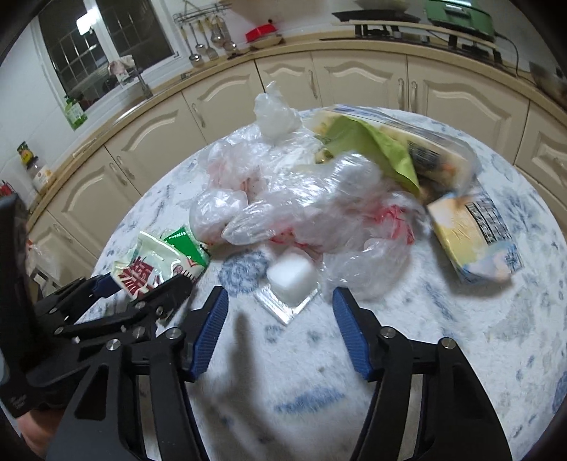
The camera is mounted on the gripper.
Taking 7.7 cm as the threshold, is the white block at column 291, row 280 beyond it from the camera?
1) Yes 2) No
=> 1) Yes
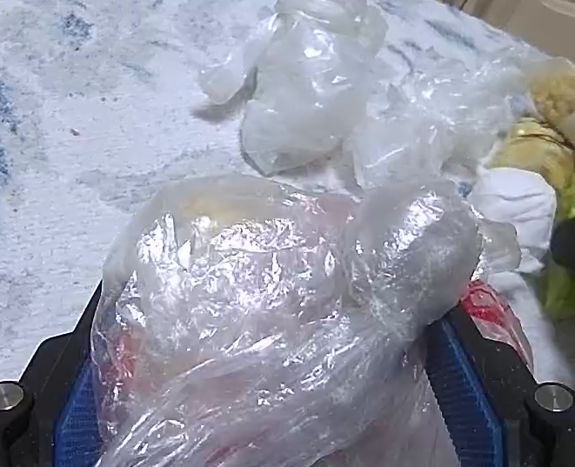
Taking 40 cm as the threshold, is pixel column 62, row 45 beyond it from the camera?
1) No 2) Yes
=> 1) No
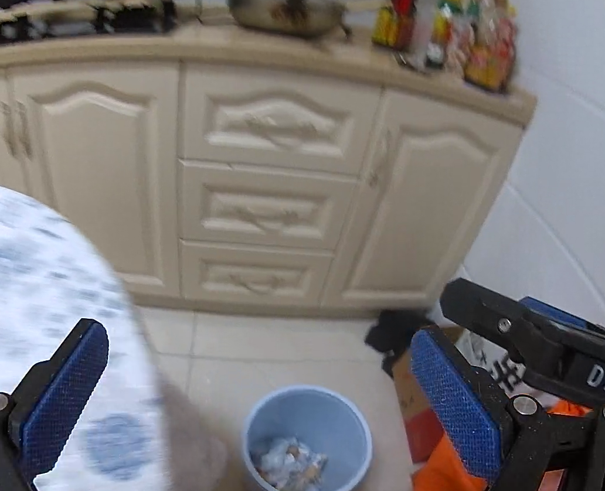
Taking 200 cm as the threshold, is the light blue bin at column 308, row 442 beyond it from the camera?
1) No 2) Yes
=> 1) No
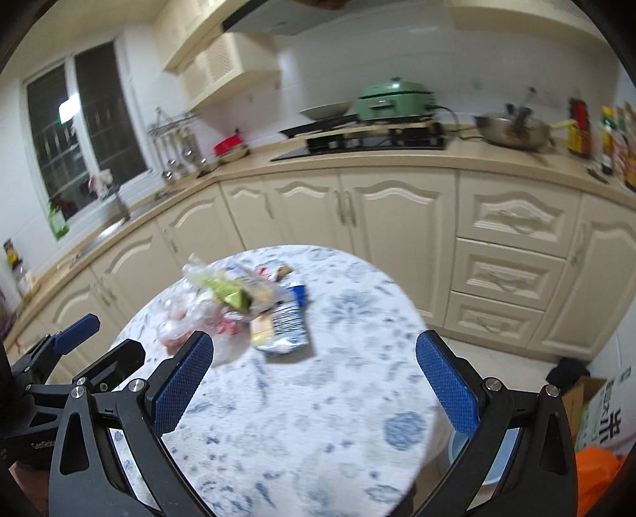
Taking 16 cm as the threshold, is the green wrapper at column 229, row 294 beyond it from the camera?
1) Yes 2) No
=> 1) Yes
